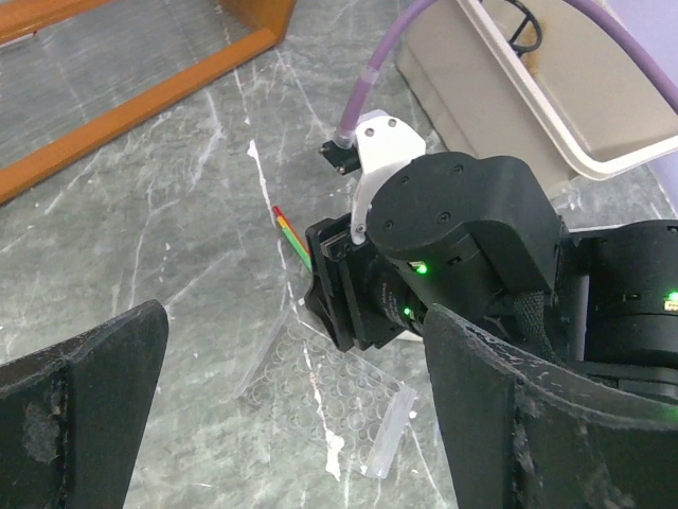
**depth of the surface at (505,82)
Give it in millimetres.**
443 mm.

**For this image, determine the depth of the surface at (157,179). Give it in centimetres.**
41.1 cm.

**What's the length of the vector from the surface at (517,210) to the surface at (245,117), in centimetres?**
36.1 cm.

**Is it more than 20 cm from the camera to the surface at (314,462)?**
Yes.

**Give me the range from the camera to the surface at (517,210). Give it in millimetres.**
180 mm.

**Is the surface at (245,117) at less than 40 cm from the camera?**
No.

